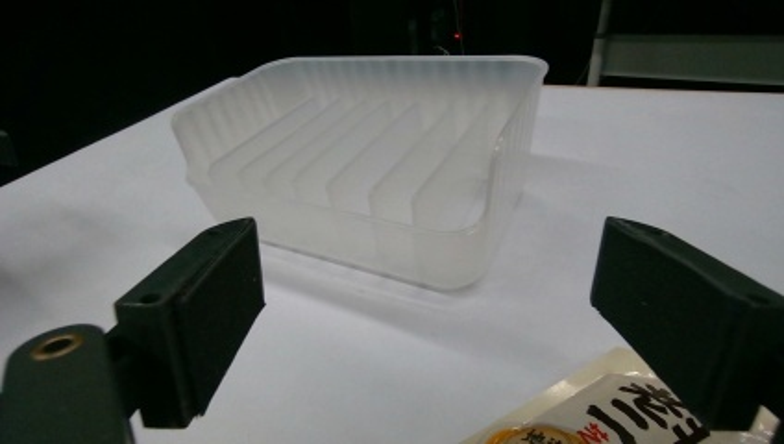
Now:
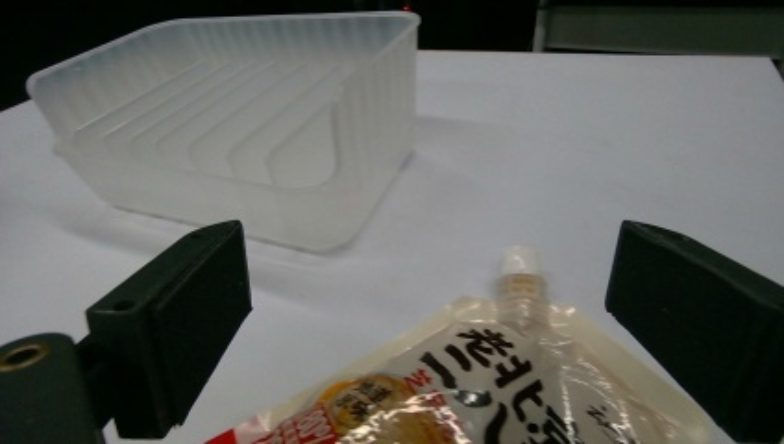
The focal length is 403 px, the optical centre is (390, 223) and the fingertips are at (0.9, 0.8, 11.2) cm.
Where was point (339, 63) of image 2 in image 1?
[453, 103]
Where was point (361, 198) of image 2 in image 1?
[491, 240]
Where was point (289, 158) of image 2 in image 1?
[429, 199]
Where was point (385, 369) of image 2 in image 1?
[549, 419]
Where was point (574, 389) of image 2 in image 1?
out of view
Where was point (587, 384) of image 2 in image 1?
out of view
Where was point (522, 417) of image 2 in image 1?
out of view
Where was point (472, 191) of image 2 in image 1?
[592, 234]
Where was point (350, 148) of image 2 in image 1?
[495, 194]
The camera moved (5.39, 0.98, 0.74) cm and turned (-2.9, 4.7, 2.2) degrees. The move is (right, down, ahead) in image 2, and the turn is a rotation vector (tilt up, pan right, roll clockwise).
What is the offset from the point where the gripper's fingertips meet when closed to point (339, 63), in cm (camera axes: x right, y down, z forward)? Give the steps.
Match in image 1: (453, 103)
Lens distortion: small
Corrected for the turn = (453, 103) rotated by (2.9, -4.7, -2.2) degrees = (415, 80)
Parallax in x = 415 − 339 = 76 px
Pixels from centre = 415 − 390 = 25 px
Depth = (focal length × move right − pixels from centre × move ahead) ÷ parallax = (403 × 5.39 − 25 × 0.74) ÷ 76 = (2172.17 − 18.5) ÷ 76 = 2153.67 ÷ 76 = 28.3 cm
Right of the camera = (x − centre x) × depth ÷ focal length = (339 − 390) × 28.3 ÷ 403 = -3.6 cm
Down from the camera = (y − centre y) × depth ÷ focal length = (63 − 223) × 28.3 ÷ 403 = -11.2 cm
Offset = (right, down, depth) − fingertips = (-3.6, -11.2, 28.3) − (0.9, 0.8, 11.2) = (-4.5, -12.0, 17.1) cm
Would the fingertips close on that exact spot? no
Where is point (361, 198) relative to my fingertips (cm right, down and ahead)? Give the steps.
Match in image 1: (491, 240)
Lens distortion: small
Corrected for the turn = (491, 240) rotated by (2.9, -4.7, -2.2) degrees = (457, 216)
Parallax in x = 457 − 361 = 96 px
Pixels from centre = 457 − 390 = 67 px
Depth = (focal length × move right − pixels from centre × move ahead) ÷ parallax = (403 × 5.39 − 67 × 0.74) ÷ 96 = (2172.17 − 49.58) ÷ 96 = 2122.59 ÷ 96 = 22.1 cm
Right of the camera = (x − centre x) × depth ÷ focal length = (361 − 390) × 22.1 ÷ 403 = -1.6 cm
Down from the camera = (y − centre y) × depth ÷ focal length = (198 − 223) × 22.1 ÷ 403 = -1.4 cm
Offset = (right, down, depth) − fingertips = (-1.6, -1.4, 22.1) − (0.9, 0.8, 11.2) = (-2.5, -2.2, 10.9) cm
Would the fingertips close on that exact spot? no
